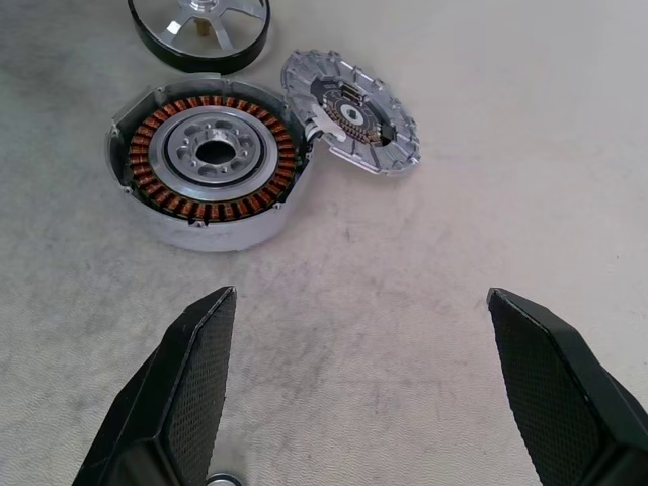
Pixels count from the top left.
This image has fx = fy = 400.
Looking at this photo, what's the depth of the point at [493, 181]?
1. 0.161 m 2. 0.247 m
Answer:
2
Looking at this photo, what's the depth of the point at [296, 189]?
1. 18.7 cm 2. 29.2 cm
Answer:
1
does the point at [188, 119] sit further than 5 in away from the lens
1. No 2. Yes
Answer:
2
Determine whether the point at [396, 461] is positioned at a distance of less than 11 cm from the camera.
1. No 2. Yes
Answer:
1
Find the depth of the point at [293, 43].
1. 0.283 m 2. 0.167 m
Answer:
1
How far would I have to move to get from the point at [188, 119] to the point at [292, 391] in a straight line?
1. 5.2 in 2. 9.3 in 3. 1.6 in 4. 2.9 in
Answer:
1
